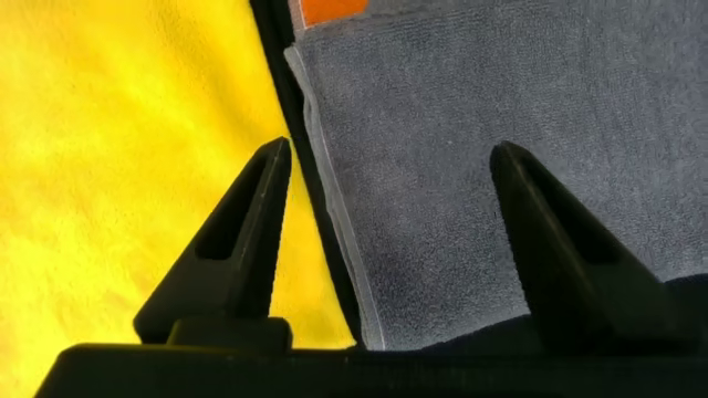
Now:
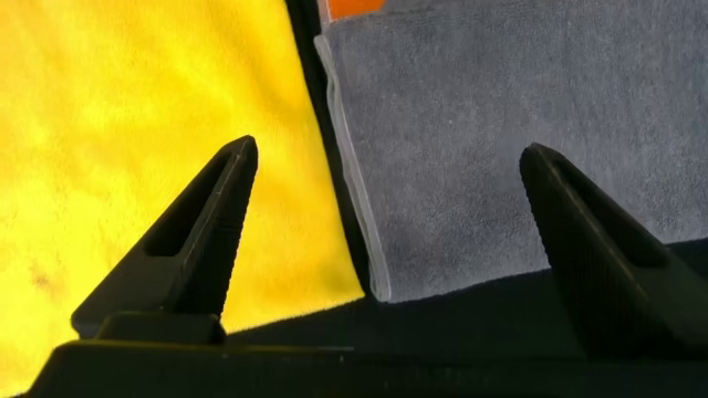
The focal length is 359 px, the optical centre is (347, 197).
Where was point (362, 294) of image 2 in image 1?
[353, 342]
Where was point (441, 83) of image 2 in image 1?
[438, 97]
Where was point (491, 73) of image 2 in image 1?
[497, 83]
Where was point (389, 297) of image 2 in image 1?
[383, 349]
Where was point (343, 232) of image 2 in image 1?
[329, 273]
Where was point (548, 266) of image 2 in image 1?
hidden
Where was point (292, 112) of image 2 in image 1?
[264, 136]
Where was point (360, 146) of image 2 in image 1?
[344, 175]
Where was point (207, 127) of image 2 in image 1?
[166, 158]
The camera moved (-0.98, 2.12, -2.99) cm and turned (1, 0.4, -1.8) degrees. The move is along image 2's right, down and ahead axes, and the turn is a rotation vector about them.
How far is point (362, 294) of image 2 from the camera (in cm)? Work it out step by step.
In image 1: (353, 342)
Lens distortion: small
With the camera's turn undone = (353, 342) rotated by (-1, -0.4, 1.8) degrees = (346, 349)
Disparity in y = 349 - 294 = 55 px
Pixels from centre = 349 - 197 = 152 px
Depth = (focal length * move down - pixels from centre * move ahead) / disparity = (359 * 2.12 - 152 * (-2.99)) / 55 = (761.08 - (-454.48)) / 55 = 1215.56 / 55 = 22.1 cm
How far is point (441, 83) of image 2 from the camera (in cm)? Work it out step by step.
In image 1: (438, 97)
Lens distortion: small
With the camera's turn undone = (438, 97) rotated by (-1, -0.4, 1.8) degrees = (438, 107)
Disparity in y = 107 - 83 = 24 px
Pixels from centre = 107 - 197 = -90 px
Depth = (focal length * move down - pixels from centre * move ahead) / disparity = (359 * 2.12 - (-90) * (-2.99)) / 24 = (761.08 - 269.1) / 24 = 491.98 / 24 = 20.5 cm
